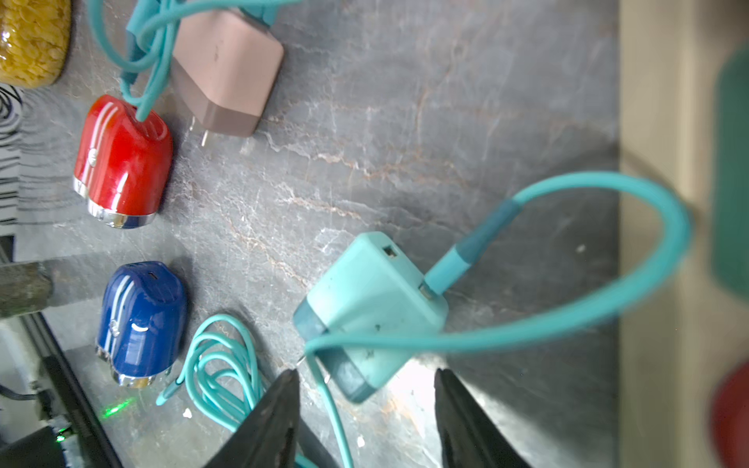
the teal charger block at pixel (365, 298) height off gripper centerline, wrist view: Up: 0.030 m
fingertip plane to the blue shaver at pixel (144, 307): 0.058 m
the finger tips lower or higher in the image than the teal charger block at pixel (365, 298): Lower
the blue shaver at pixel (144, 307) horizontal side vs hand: Left
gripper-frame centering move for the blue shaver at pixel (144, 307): Left: 0.134 m, down: 0.020 m
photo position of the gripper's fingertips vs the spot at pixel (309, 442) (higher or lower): Higher
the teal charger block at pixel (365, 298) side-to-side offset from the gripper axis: Left: 0.001 m
